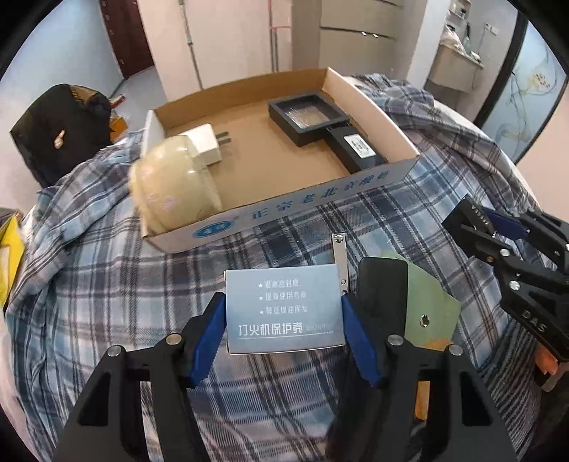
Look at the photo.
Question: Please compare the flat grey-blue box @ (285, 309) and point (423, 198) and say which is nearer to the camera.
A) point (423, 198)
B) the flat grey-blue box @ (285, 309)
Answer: B) the flat grey-blue box @ (285, 309)

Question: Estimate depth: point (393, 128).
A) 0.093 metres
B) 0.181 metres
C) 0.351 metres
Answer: B) 0.181 metres

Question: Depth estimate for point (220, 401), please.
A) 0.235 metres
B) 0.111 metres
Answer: B) 0.111 metres

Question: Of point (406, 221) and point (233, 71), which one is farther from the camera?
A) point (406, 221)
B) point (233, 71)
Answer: B) point (233, 71)

